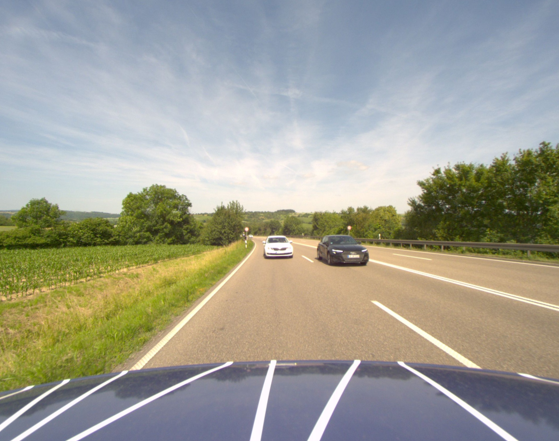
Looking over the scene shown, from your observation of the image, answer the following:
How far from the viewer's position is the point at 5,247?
24.9m

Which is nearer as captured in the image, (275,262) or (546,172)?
(275,262)

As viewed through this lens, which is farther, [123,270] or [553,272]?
[123,270]

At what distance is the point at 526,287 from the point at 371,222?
31.3 metres

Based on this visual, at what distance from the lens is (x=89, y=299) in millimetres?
10143

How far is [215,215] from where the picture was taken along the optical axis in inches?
2131

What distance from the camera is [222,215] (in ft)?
163

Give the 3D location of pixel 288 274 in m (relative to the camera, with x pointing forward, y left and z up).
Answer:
(10.14, -0.33, -2.24)

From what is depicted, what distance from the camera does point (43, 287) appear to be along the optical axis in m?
10.0

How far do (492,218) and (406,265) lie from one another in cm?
1176

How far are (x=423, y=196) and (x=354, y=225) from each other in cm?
2109

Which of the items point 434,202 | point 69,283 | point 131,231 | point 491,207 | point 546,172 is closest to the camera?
point 69,283

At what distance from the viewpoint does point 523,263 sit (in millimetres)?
11863

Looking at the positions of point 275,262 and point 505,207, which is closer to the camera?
point 275,262

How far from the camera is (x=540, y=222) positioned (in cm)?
1515

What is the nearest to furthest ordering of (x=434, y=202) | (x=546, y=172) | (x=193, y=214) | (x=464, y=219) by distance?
(x=546, y=172), (x=464, y=219), (x=434, y=202), (x=193, y=214)

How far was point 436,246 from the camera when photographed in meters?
21.8

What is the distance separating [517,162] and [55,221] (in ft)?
148

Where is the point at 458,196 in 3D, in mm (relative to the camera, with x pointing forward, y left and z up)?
(21986, -15463, 1964)

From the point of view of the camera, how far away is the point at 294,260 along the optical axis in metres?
15.0

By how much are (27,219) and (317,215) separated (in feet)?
178

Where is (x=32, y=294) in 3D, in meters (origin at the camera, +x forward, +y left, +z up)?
(9.90, 10.33, -3.09)

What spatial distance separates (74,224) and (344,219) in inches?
1631
